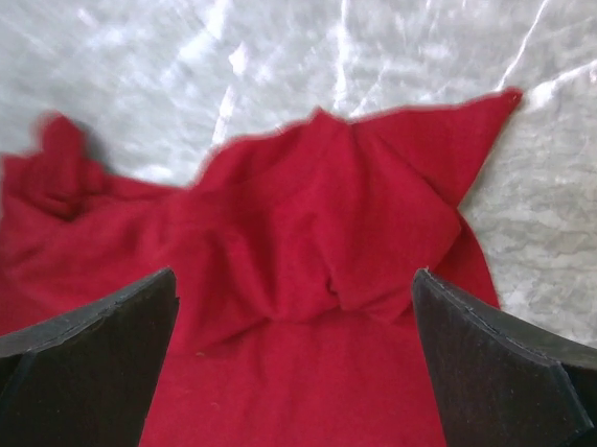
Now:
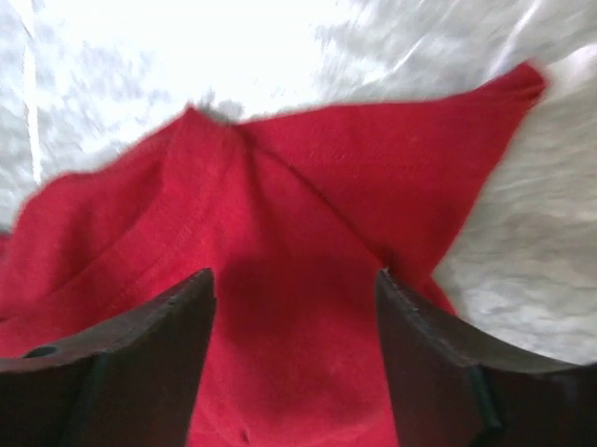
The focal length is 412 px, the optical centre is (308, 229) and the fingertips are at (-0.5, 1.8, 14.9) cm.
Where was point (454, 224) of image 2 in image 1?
[472, 173]
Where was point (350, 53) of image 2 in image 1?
[413, 86]
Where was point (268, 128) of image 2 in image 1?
[365, 122]
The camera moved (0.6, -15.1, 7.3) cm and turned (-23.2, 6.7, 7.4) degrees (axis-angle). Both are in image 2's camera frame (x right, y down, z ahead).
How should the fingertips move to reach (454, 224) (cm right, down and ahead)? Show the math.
Same point in image 1: (472, 173)
Lens distortion: small
With the camera's turn undone = (472, 173) rotated by (23.2, -6.7, -7.4) degrees = (418, -33)
Parallax in y = -33 − 224 = -257 px
Pixels from centre = -33 − 229 = -262 px
Depth = (focal length × move down − pixels from centre × move ahead) ÷ parallax = (412 × (-15.1) − (-262) × 7.3) ÷ (-257) = (-6221.2 − (-1912.6)) ÷ (-257) = -4308.6 ÷ (-257) = 16.8 cm
Right of the camera = (x − centre x) × depth ÷ focal length = (454 − 308) × 16.8 ÷ 412 = 6.0 cm
Down from the camera = (y − centre y) × depth ÷ focal length = (224 − 229) × 16.8 ÷ 412 = -0.2 cm
From the fingertips = (right, down, depth) − fingertips = (6.0, -0.2, 16.8) − (-0.5, 1.8, 14.9) = (6.5, -2.0, 1.9) cm
Between the fingers? no
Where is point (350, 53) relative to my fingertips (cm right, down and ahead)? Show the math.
Same point in image 1: (413, 86)
Lens distortion: small
With the camera's turn undone = (413, 86) rotated by (23.2, -6.7, -7.4) degrees = (348, -153)
Parallax in y = -153 − 53 = -206 px
Pixels from centre = -153 − 229 = -382 px
Depth = (focal length × move down − pixels from centre × move ahead) ÷ parallax = (412 × (-15.1) − (-382) × 7.3) ÷ (-206) = (-6221.2 − (-2788.6)) ÷ (-206) = -3432.6 ÷ (-206) = 16.7 cm
Right of the camera = (x − centre x) × depth ÷ focal length = (350 − 308) × 16.7 ÷ 412 = 1.7 cm
Down from the camera = (y − centre y) × depth ÷ focal length = (53 − 229) × 16.7 ÷ 412 = -7.1 cm
From the fingertips = (right, down, depth) − fingertips = (1.7, -7.1, 16.7) − (-0.5, 1.8, 14.9) = (2.2, -8.9, 1.8) cm
Between the fingers? no
